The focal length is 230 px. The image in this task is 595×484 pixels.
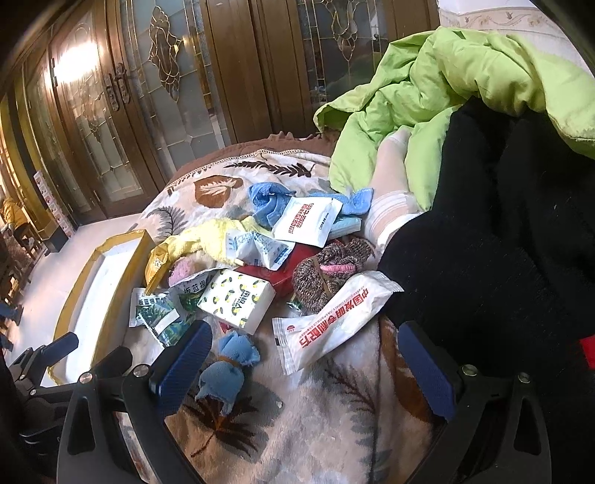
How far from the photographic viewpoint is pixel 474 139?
206mm

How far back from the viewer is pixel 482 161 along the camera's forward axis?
0.20 meters

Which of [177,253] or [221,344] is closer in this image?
[221,344]

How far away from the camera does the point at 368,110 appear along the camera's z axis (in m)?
0.38

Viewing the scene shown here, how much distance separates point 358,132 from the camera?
0.40 metres

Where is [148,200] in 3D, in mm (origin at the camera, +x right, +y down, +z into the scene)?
(-1077, -382, 1304)

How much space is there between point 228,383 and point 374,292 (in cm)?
15.6

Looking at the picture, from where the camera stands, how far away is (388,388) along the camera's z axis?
0.18 metres

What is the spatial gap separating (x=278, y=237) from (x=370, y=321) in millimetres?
146

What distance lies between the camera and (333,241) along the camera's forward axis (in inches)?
11.10

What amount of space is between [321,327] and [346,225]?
5.75 inches

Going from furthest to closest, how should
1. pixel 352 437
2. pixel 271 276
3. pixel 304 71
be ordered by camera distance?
pixel 304 71 > pixel 271 276 > pixel 352 437

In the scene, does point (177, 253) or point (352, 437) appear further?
point (177, 253)

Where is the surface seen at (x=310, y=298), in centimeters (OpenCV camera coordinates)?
(0.8, 4.2, 21.9)

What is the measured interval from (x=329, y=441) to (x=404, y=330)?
14.0 centimetres

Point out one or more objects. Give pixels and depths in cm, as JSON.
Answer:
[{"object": "pale sock", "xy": [387, 209], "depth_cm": 28.4}, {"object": "green quilt", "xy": [446, 86], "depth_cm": 25.0}, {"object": "brown knitted sock", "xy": [327, 276], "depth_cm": 21.9}]

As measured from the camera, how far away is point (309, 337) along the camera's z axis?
0.19m

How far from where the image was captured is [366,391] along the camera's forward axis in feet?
0.58
